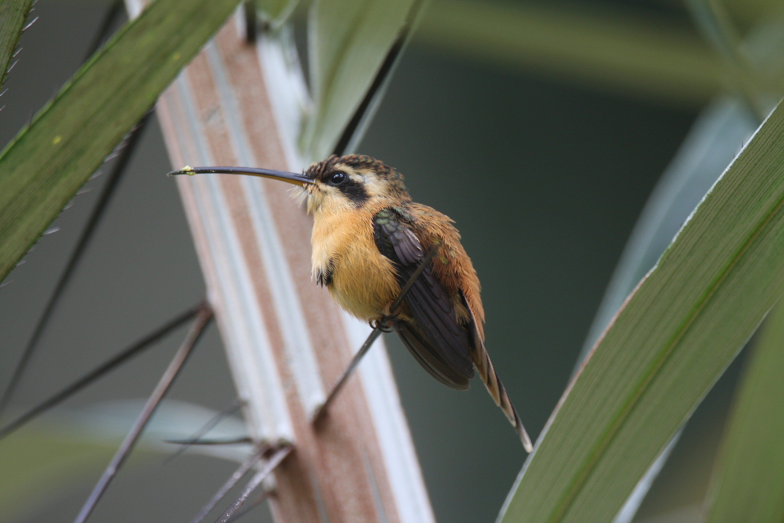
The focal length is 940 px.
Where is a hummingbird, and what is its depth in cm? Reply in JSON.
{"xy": [386, 261], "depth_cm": 21.1}
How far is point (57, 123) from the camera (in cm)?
14.4
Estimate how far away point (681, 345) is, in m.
0.14
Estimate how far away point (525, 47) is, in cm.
17.4
